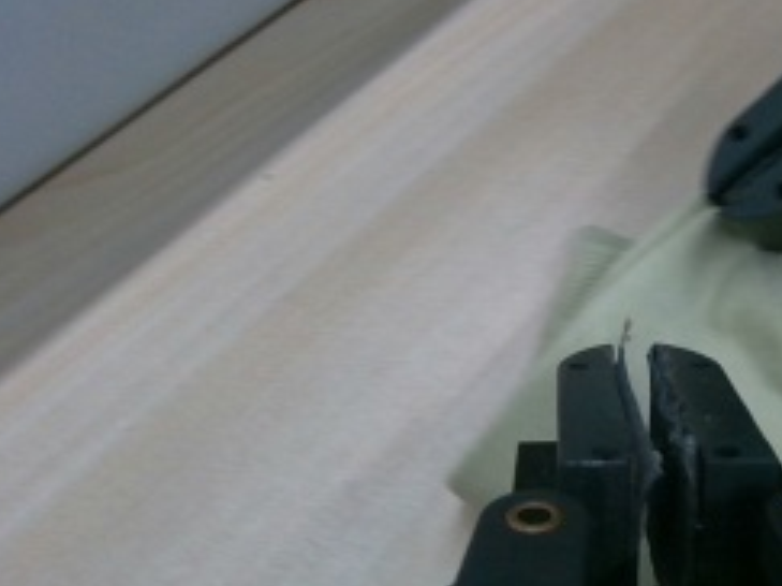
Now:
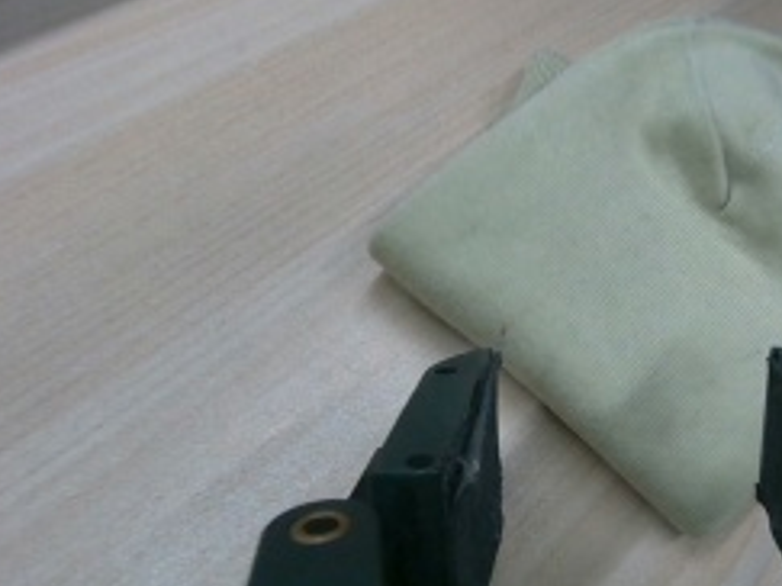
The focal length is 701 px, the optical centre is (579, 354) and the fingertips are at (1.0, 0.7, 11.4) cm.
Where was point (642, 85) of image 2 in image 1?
[702, 269]
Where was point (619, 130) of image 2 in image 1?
[680, 321]
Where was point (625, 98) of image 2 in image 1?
[682, 284]
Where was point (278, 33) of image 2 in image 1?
[311, 254]
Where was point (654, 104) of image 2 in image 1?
[714, 290]
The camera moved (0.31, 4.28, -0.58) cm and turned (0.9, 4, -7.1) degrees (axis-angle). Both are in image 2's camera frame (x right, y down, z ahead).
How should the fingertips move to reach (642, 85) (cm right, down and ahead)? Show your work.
Match in image 1: (702, 269)
Lens distortion: small
Corrected for the turn = (702, 269) rotated by (-0.9, -4, 7.1) degrees = (661, 294)
Parallax in y = 294 - 85 = 209 px
Pixels from centre = 294 - 354 = -60 px
Depth = (focal length × move down - pixels from centre × move ahead) / parallax = (701 × 4.28 - (-60) × (-0.58)) / 209 = (3000.28 - 34.8) / 209 = 2965.48 / 209 = 14.2 cm
Right of the camera = (x - centre x) × depth / focal length = (642 - 579) × 14.2 / 701 = 1.3 cm
Down from the camera = (y - centre y) × depth / focal length = (85 - 354) × 14.2 / 701 = -5.4 cm
From the fingertips = (right, down, depth) - fingertips = (1.3, -5.4, 14.2) - (1.0, 0.7, 11.4) = (0.3, -6.1, 2.8) cm
Between the fingers? no
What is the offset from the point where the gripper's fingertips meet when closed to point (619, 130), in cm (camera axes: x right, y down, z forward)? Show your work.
Match in image 1: (680, 321)
Lens distortion: small
Corrected for the turn = (680, 321) rotated by (-0.9, -4, 7.1) degrees = (633, 342)
Parallax in y = 342 - 130 = 212 px
Pixels from centre = 342 - 354 = -12 px
Depth = (focal length × move down - pixels from centre × move ahead) / parallax = (701 × 4.28 - (-12) × (-0.58)) / 212 = (3000.28 - 6.96) / 212 = 2993.32 / 212 = 14.1 cm
Right of the camera = (x - centre x) × depth / focal length = (619 - 579) × 14.1 / 701 = 0.8 cm
Down from the camera = (y - centre y) × depth / focal length = (130 - 354) × 14.1 / 701 = -4.5 cm
From the fingertips = (right, down, depth) - fingertips = (0.8, -4.5, 14.1) - (1.0, 0.7, 11.4) = (-0.2, -5.2, 2.7) cm
Between the fingers? no
